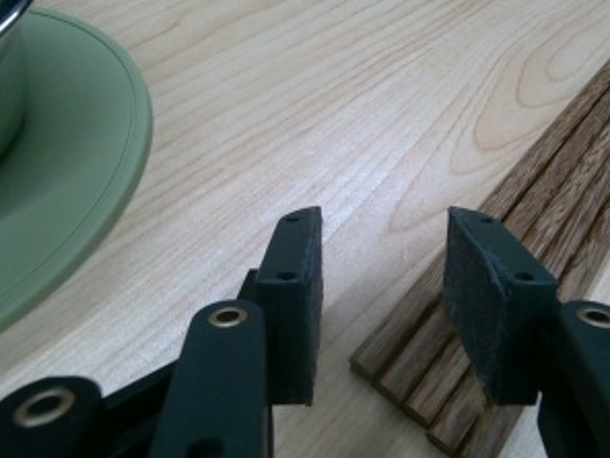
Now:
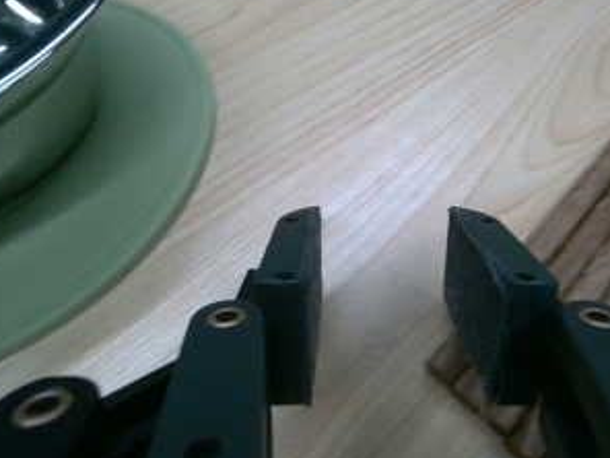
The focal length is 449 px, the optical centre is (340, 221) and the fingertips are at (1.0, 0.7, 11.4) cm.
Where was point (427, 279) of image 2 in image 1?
[358, 282]
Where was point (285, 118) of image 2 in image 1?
[221, 129]
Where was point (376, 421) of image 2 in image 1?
[307, 420]
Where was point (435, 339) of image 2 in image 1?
[363, 338]
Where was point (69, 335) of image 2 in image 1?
out of view
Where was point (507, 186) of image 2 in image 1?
[435, 192]
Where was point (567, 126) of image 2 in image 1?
[491, 135]
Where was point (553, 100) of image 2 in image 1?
[478, 110]
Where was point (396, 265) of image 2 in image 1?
[329, 269]
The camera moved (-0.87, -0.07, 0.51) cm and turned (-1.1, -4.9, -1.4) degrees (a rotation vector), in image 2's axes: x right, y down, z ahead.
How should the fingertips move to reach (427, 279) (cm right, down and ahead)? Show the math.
Same point in image 1: (358, 282)
Lens distortion: small
With the camera's turn undone = (358, 282) rotated by (1.1, 4.9, 1.4) degrees = (395, 275)
Disparity in x = 395 - 427 = -32 px
Pixels from centre = 395 - 340 = 55 px
Depth = (focal length * move right - pixels from centre * move ahead) / disparity = (449 * (-0.87) - 55 * 0.51) / (-32) = (-390.63 - 28.05) / (-32) = -418.68 / (-32) = 13.1 cm
Right of the camera = (x - centre x) * depth / focal length = (427 - 340) * 13.1 / 449 = 2.5 cm
Down from the camera = (y - centre y) * depth / focal length = (279 - 221) * 13.1 / 449 = 1.7 cm
From the fingertips = (right, down, depth) - fingertips = (2.5, 1.7, 13.1) - (1.0, 0.7, 11.4) = (1.5, 1.0, 1.7) cm
Between the fingers? maybe
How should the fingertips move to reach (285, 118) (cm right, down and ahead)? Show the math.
Same point in image 1: (221, 129)
Lens distortion: small
With the camera's turn undone = (221, 129) rotated by (1.1, 4.9, 1.4) degrees = (263, 119)
Disparity in x = 263 - 285 = -22 px
Pixels from centre = 263 - 340 = -77 px
Depth = (focal length * move right - pixels from centre * move ahead) / disparity = (449 * (-0.87) - (-77) * 0.51) / (-22) = (-390.63 - (-39.27)) / (-22) = -351.36 / (-22) = 16.0 cm
Right of the camera = (x - centre x) * depth / focal length = (285 - 340) * 16.0 / 449 = -2.0 cm
Down from the camera = (y - centre y) * depth / focal length = (118 - 221) * 16.0 / 449 = -3.7 cm
From the fingertips = (right, down, depth) - fingertips = (-2.0, -3.7, 16.0) - (1.0, 0.7, 11.4) = (-3.0, -4.4, 4.6) cm
Between the fingers? no
